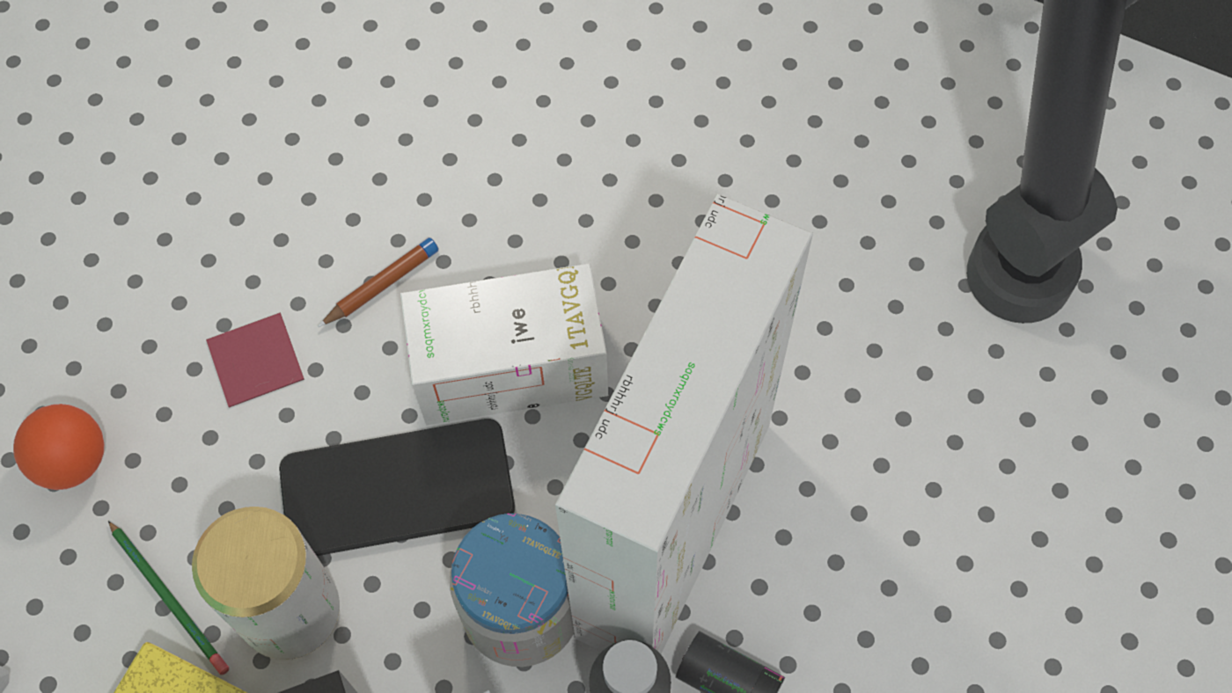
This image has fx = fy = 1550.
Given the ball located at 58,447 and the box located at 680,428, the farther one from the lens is the ball.
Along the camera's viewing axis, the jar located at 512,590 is 35.9 in out.
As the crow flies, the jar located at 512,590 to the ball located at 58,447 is 12.6 in.
